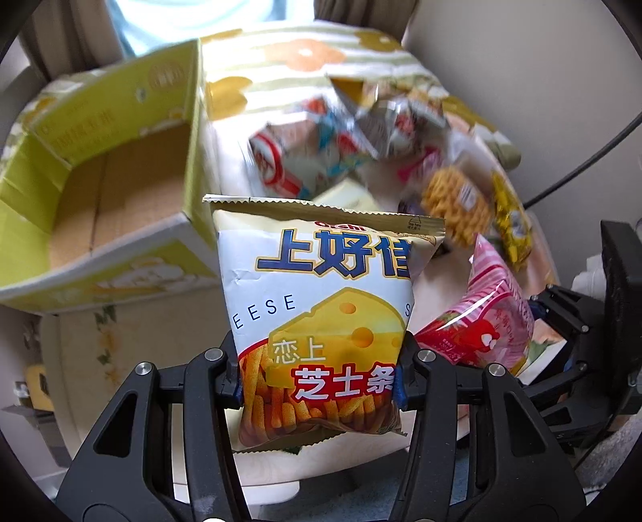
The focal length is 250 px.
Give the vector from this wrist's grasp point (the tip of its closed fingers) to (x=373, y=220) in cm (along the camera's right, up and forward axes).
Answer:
(1.9, 4.4, -4.1)

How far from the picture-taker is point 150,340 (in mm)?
185

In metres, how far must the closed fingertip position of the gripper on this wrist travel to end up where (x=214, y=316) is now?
0.125

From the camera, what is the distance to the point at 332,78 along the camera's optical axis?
21.6 centimetres

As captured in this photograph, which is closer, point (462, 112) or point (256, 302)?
point (256, 302)

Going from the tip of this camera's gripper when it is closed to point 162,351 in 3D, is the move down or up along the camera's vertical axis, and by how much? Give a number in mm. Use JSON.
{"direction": "down", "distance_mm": 66}

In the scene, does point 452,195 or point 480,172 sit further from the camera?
point 480,172

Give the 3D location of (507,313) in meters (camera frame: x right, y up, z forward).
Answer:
(0.120, -0.044, 0.122)

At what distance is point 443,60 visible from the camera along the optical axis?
773 mm

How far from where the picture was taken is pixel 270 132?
0.675 ft

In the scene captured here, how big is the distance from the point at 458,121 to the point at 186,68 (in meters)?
0.429

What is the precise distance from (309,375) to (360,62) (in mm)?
952

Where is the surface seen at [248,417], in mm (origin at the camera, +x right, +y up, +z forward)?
(-23, -55, 62)

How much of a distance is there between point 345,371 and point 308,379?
1.1 centimetres

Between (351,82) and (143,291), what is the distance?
289 millimetres

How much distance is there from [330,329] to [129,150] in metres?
0.359

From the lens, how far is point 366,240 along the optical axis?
7.8cm

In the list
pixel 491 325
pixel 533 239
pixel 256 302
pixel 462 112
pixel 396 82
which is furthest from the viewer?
pixel 396 82

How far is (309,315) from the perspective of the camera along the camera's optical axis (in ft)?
0.222

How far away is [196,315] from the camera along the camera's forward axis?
0.201m

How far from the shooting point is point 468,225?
21.6 centimetres

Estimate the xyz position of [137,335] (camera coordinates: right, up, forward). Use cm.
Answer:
(-18.3, -8.9, 18.3)

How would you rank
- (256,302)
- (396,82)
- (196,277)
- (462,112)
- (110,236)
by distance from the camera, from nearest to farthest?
(256,302) → (196,277) → (110,236) → (462,112) → (396,82)

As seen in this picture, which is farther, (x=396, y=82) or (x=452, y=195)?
(x=396, y=82)

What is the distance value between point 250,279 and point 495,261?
157 millimetres

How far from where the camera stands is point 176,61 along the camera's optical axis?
0.631 feet

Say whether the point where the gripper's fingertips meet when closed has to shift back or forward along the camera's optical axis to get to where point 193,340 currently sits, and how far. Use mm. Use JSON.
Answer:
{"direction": "forward", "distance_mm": 62}
